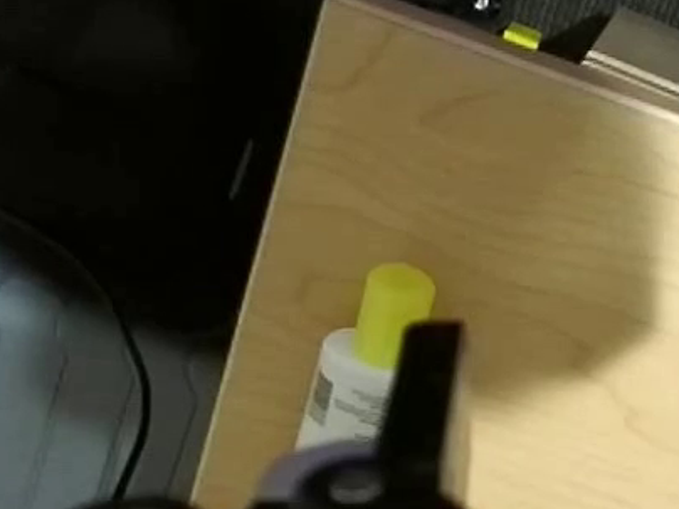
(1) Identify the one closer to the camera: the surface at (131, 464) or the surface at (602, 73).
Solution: The surface at (602, 73), I think.
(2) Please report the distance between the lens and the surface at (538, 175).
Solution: 38.9 centimeters.
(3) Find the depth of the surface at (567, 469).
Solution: Its depth is about 41.5 centimeters.
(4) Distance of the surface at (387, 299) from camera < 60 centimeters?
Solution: Yes.
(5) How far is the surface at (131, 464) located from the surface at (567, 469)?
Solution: 77.4 centimeters or so.
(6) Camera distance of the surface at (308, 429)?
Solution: Looks like 41.7 centimeters.
